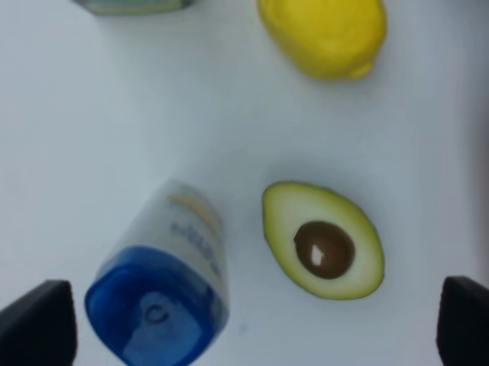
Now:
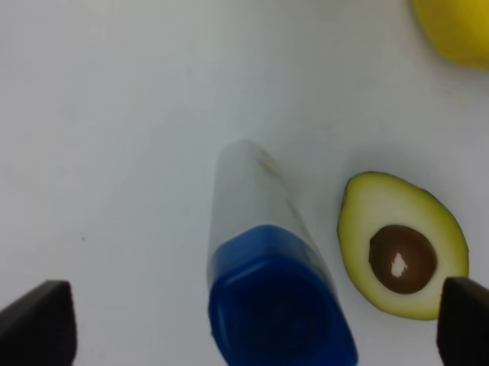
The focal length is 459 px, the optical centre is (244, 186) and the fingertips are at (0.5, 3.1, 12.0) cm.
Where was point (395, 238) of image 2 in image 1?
[312, 233]
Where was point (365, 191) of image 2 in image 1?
[278, 199]
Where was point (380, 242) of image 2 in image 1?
[301, 239]
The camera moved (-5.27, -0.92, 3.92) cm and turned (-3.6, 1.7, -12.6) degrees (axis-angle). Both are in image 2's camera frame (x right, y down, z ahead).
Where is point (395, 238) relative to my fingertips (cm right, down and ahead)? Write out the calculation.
In image 1: (312, 233)
Lens distortion: small
Corrected for the turn = (312, 233) rotated by (3.6, -1.7, 12.6) degrees = (289, 216)
Disparity in x = 289 - 395 = -106 px
Pixels from centre = 289 - 244 = 45 px
Depth = (focal length * move right - pixels from centre * move ahead) / disparity = (459 * (-5.27) - 45 * 3.92) / (-106) = (-2418.93 - 176.4) / (-106) = -2595.33 / (-106) = 24.5 cm
Right of the camera = (x - centre x) * depth / focal length = (395 - 244) * 24.5 / 459 = 8.1 cm
Down from the camera = (y - centre y) * depth / focal length = (238 - 186) * 24.5 / 459 = 2.8 cm
Offset = (right, down, depth) - fingertips = (8.1, 2.8, 24.5) - (0.5, 3.1, 12.0) = (7.6, -0.3, 12.5) cm
Between the fingers? no
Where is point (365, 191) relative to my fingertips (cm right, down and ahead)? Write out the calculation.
In image 1: (278, 199)
Lens distortion: small
Corrected for the turn = (278, 199) rotated by (3.6, -1.7, 12.6) degrees = (264, 176)
Disparity in x = 264 - 365 = -101 px
Pixels from centre = 264 - 244 = 20 px
Depth = (focal length * move right - pixels from centre * move ahead) / disparity = (459 * (-5.27) - 20 * 3.92) / (-101) = (-2418.93 - 78.4) / (-101) = -2497.33 / (-101) = 24.7 cm
Right of the camera = (x - centre x) * depth / focal length = (365 - 244) * 24.7 / 459 = 6.5 cm
Down from the camera = (y - centre y) * depth / focal length = (191 - 186) * 24.7 / 459 = 0.3 cm
Offset = (right, down, depth) - fingertips = (6.5, 0.3, 24.7) - (0.5, 3.1, 12.0) = (6.0, -2.8, 12.7) cm
Between the fingers? no
